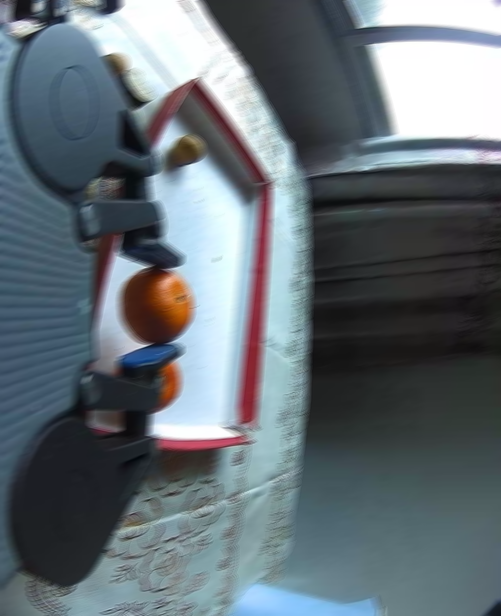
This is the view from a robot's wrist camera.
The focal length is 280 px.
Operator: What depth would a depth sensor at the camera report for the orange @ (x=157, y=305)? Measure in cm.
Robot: 11.7cm.
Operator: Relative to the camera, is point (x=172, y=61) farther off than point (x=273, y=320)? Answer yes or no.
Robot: No.
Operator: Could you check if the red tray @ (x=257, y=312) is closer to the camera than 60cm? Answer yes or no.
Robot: Yes.
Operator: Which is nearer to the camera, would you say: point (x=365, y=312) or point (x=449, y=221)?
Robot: Point (x=449, y=221).
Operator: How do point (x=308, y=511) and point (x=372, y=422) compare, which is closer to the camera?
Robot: Point (x=308, y=511).
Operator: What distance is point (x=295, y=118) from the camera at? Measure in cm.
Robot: 75.6cm.
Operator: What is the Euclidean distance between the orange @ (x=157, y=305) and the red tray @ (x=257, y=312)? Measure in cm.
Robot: 20.4cm.
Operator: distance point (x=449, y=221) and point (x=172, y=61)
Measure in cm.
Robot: 78.1cm.
